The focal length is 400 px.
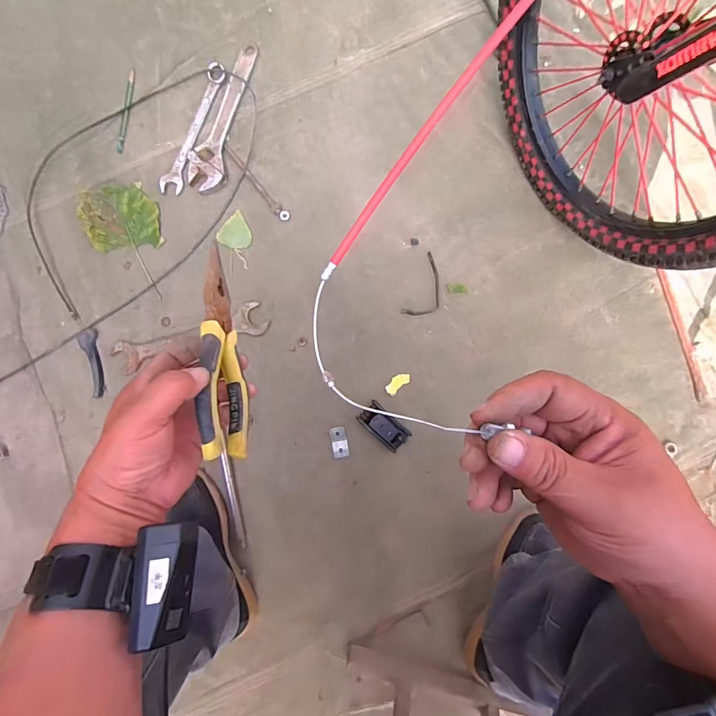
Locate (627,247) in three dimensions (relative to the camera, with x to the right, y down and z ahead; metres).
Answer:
(0.387, -0.158, 0.571)

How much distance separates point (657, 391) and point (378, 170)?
0.607m

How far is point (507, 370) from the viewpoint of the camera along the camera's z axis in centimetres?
68.1

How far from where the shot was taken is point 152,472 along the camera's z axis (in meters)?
0.284

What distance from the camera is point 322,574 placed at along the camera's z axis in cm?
65.5

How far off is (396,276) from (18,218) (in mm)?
659

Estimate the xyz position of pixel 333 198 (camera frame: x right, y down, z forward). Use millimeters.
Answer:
(-42, -281, 701)

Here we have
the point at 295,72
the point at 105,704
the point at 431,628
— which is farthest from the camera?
the point at 295,72

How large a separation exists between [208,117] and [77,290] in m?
0.380

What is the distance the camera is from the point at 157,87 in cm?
70.7

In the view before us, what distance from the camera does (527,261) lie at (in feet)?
2.231

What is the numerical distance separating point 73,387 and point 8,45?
607 millimetres

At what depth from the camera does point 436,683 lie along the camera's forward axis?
0.621m

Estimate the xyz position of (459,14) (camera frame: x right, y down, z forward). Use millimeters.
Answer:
(180, -609, 705)

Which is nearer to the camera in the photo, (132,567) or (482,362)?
(132,567)

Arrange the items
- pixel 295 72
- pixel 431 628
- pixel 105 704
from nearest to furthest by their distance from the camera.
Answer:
pixel 105 704
pixel 431 628
pixel 295 72

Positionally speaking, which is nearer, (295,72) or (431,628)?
(431,628)

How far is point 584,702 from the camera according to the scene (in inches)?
11.84

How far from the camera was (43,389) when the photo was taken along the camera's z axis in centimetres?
68.6

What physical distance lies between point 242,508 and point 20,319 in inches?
19.84

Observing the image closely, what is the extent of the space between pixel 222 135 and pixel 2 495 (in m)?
0.726

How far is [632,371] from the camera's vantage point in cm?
67.8
